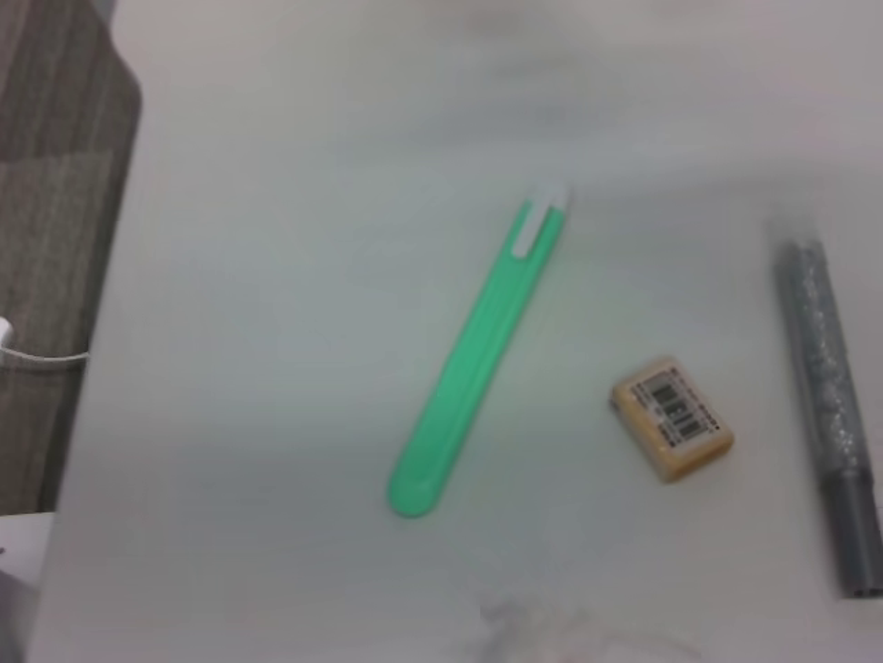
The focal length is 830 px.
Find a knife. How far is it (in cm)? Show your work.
Pixel: (476, 366)
Edge pixels: (458, 339), (501, 360)
Size in the image = sqrt((501 - 458)**2 + (360 - 339)**2) = 48 px
Actual size ~ 1.5 cm
Distance = focal length * actual size / size in the image = 830 * 1.5 / 48 = 25.9 cm
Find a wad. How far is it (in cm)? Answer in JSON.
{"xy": [553, 630], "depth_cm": 23.1}
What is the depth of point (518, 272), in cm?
28.2
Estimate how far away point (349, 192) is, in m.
0.32
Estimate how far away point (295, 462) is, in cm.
26.6
